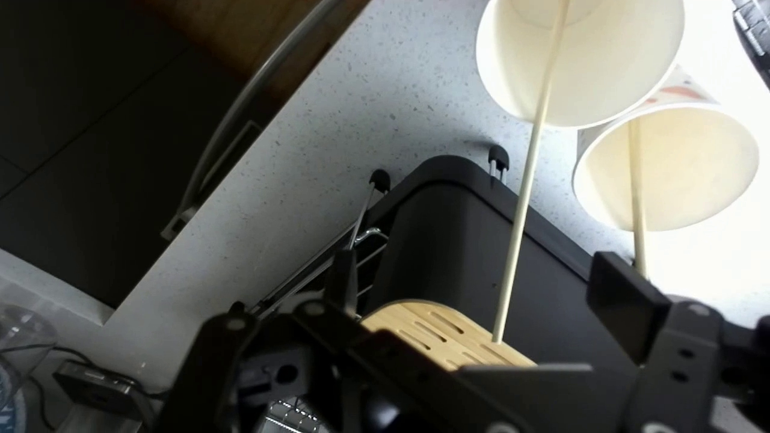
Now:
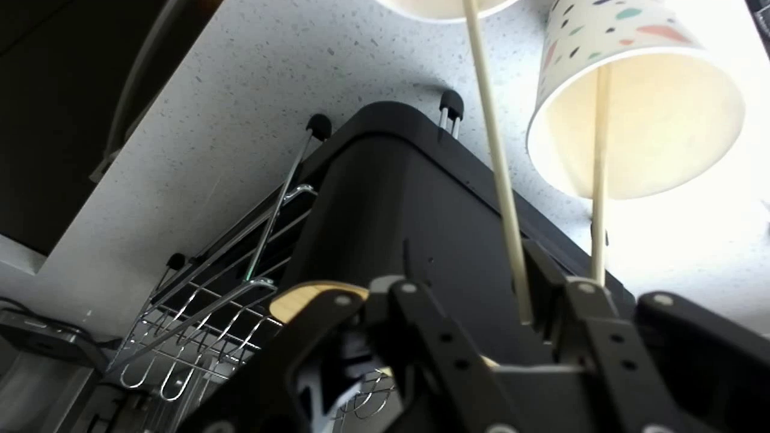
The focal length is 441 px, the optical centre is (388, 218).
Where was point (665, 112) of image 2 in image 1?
[690, 156]
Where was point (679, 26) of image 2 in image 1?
[695, 86]
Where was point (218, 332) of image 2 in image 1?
hidden
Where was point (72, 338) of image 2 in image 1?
[127, 389]
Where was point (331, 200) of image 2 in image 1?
[404, 237]
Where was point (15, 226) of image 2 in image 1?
[89, 280]
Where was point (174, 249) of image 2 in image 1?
[235, 298]
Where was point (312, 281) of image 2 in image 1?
[399, 299]
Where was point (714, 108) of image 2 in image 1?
[733, 151]
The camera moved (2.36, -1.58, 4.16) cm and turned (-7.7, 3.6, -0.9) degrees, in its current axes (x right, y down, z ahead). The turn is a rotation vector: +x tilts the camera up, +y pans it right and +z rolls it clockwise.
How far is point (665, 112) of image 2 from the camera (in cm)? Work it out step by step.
In image 1: (690, 156)
Lens distortion: small
With the camera's turn undone = (690, 156) rotated by (7.7, -3.6, 0.9) degrees = (660, 102)
Shift in y = 102 − 112 = -10 px
Pixels from centre = 102 − 218 = -116 px
Depth = (focal length × move down − pixels from centre × move ahead) ÷ shift = (441 × (-1.58) − (-116) × 4.16) ÷ (-10) = (-696.78 − (-482.56)) ÷ (-10) = -214.22 ÷ (-10) = 21.4 cm
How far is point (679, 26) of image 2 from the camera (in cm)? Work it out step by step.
In image 1: (695, 86)
Lens distortion: small
With the camera's turn undone = (695, 86) rotated by (7.7, -3.6, 0.9) degrees = (672, 30)
Shift in x = 672 − 679 = -7 px, too small to triangulate
Estimated depth ≈ 18.6 cm
